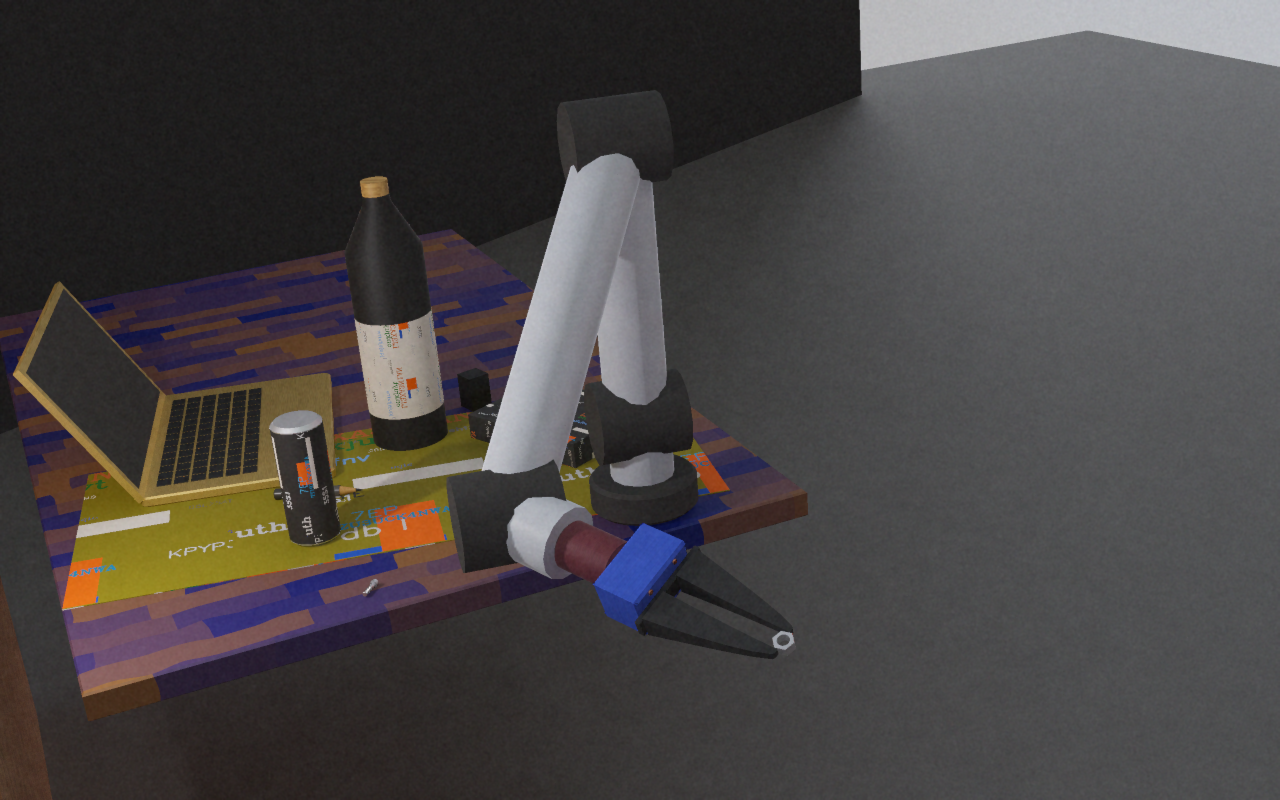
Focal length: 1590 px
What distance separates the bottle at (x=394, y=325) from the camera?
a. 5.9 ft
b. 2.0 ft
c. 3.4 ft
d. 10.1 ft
a
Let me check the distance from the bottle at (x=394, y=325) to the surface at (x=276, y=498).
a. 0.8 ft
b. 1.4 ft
a
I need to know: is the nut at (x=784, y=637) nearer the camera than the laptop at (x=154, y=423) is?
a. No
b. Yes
b
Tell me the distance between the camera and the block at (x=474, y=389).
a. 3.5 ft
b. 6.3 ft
b
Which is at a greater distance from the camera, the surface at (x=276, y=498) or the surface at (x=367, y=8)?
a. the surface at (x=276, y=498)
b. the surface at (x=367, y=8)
b
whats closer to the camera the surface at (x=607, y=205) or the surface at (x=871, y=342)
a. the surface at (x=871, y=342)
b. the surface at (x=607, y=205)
b
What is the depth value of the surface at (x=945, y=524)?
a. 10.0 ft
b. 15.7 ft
a
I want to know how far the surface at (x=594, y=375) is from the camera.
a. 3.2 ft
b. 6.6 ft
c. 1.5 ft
b
